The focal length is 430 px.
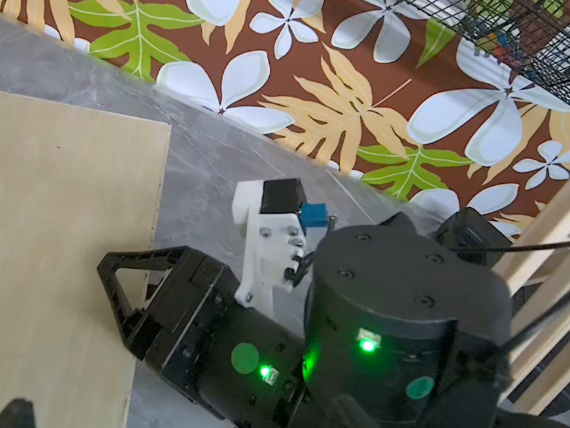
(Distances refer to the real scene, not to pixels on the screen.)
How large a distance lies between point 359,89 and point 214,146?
0.787 ft

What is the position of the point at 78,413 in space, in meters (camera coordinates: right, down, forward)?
(-0.133, 0.121, 0.265)

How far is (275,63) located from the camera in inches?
25.31

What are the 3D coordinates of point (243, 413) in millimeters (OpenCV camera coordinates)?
(-23, 94, 228)

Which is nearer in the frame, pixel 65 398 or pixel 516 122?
pixel 65 398

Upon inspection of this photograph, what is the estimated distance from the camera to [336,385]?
18.1 cm

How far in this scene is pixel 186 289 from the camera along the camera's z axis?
0.235 metres

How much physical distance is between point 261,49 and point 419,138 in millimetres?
303

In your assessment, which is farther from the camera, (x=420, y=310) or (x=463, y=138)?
(x=463, y=138)

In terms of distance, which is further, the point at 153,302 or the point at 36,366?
the point at 36,366

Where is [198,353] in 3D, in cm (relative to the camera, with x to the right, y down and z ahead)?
(-4.9, 7.1, 24.0)

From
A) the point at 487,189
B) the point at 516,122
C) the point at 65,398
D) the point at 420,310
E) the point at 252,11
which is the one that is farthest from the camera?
the point at 487,189

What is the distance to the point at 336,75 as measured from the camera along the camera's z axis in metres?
0.669

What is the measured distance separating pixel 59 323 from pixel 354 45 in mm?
525

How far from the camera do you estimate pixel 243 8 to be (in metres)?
0.577

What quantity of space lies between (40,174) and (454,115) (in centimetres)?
62.6

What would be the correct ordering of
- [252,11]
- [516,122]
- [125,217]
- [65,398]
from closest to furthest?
[65,398], [125,217], [252,11], [516,122]

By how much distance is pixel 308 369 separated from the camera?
192 millimetres

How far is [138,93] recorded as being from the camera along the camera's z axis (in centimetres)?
57.4

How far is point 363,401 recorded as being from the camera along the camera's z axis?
178mm

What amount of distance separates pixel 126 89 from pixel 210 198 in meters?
0.192

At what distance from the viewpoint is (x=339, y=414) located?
9.8cm

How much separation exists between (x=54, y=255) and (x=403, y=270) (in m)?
0.254
